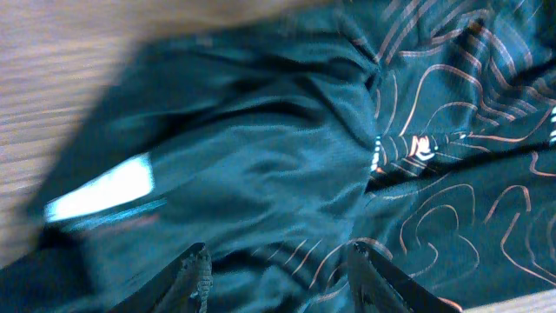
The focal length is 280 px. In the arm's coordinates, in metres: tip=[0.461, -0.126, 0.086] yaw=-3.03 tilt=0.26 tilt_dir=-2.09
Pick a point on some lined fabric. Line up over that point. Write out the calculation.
Lined fabric: at (342, 124)
Spot straight below the gripper: (259, 182)
Offset right in the picture ~ 0.048 m
Offset up in the picture ~ 0.034 m
Picture right, in the arm's axes = (cos(yaw), sin(yaw)) = (cos(-3.03), sin(-3.03)) = (-0.994, -0.111)
Picture up, in the arm's axes = (-sin(yaw), cos(yaw)) = (0.111, -0.994)
Move = offset right * picture right + offset up * picture up = 0.048 * (-0.994, -0.111) + 0.034 * (0.111, -0.994) = (-0.044, -0.039) m
Target = tip + move = (0.461, -0.126) + (-0.044, -0.039) = (0.417, -0.165) m
Length of the move = sqrt((-0.044)**2 + (-0.039)**2) = 0.059 m
Already lined up (within 0.02 m)? 0.059 >= 0.02, so no
